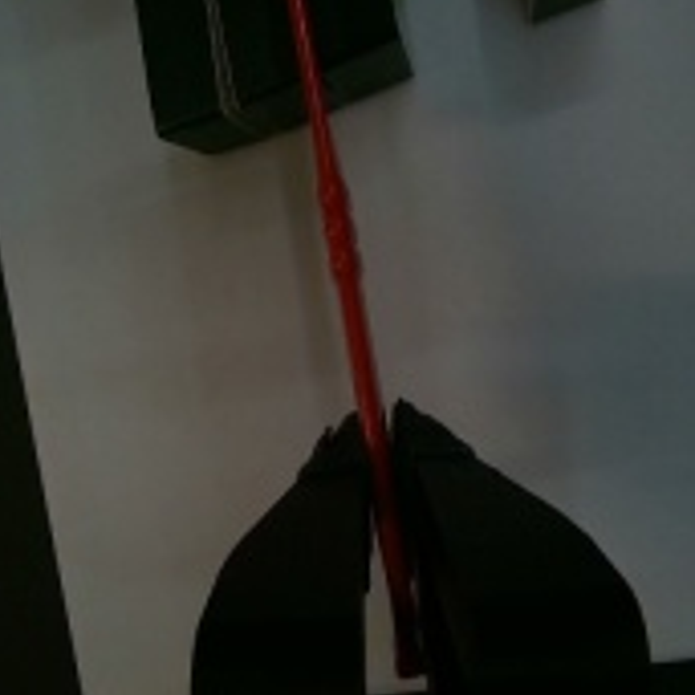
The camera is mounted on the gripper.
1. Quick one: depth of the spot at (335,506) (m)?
0.097 m
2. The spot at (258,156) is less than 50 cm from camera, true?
yes
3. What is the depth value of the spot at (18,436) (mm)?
225 mm
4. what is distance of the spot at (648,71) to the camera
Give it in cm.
17.2 cm
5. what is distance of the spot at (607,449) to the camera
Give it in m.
0.182 m
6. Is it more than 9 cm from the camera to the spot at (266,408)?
yes
